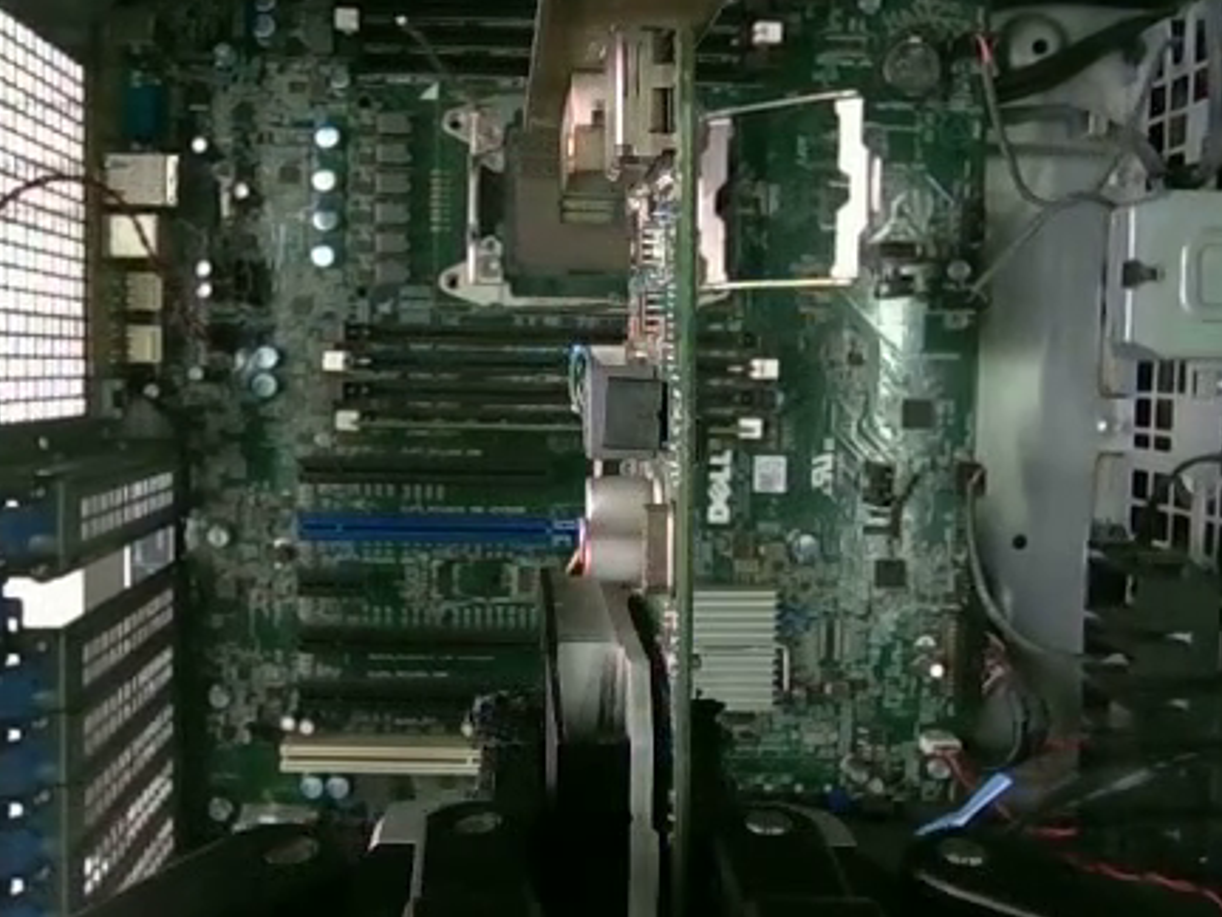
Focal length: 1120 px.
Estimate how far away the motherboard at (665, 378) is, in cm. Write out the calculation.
True size ≈ 29.5 cm
Endpoints: (149, 393), (972, 370)
Size in the image = √((972 − 149)² + (393 − 370)²) = 823 px
Distance = focal length × true size / size in the image = 1120 × 29.5 / 823 = 40.1 cm
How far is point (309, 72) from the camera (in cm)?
39.1
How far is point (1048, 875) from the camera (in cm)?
9.8
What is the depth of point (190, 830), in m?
0.405
